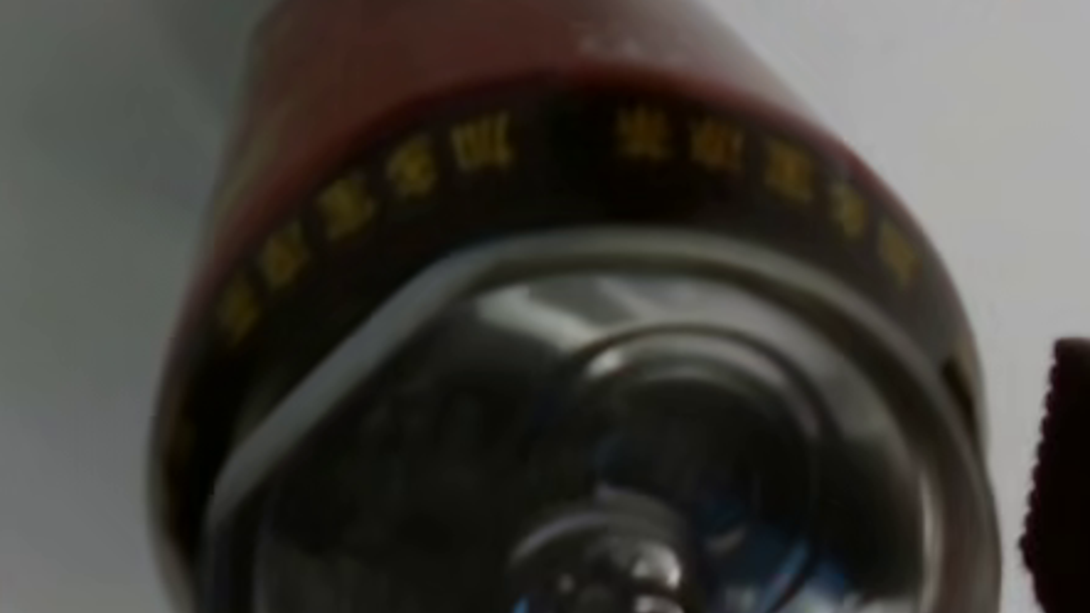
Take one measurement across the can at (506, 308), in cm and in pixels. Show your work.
Actual span ≈ 5.6 cm
Edges: (185, 308), (960, 308)
Span in the image = 960 - 185 = 775 px
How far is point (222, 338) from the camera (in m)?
0.10
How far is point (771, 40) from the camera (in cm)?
20.0
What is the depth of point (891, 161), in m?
0.21
